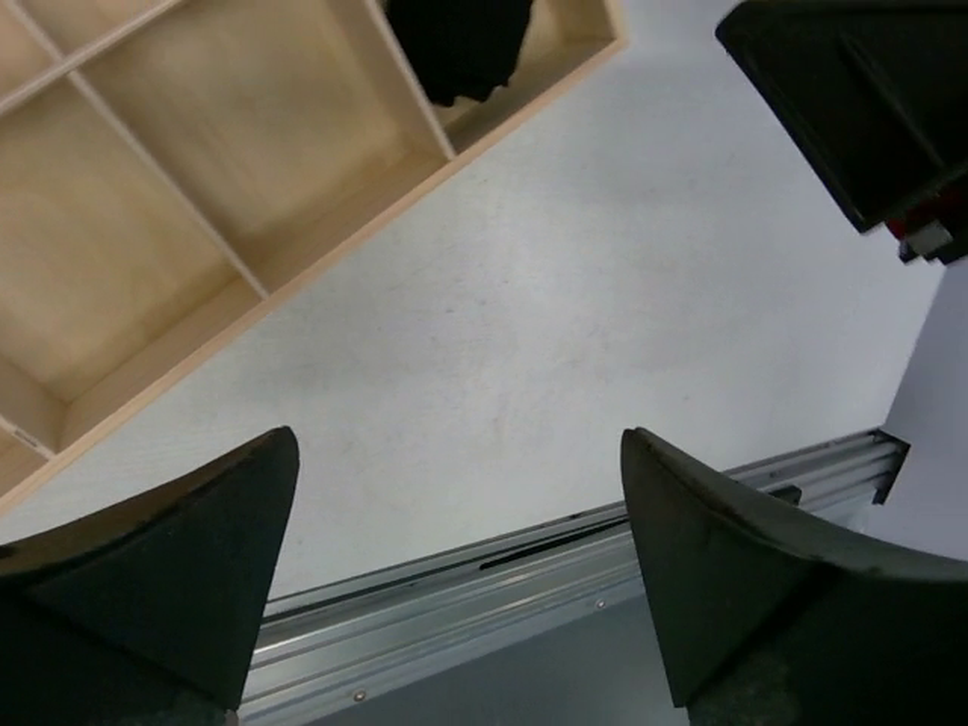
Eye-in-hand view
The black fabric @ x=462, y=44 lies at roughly 265 mm from the camera.
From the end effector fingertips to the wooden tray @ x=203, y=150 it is 208 mm.
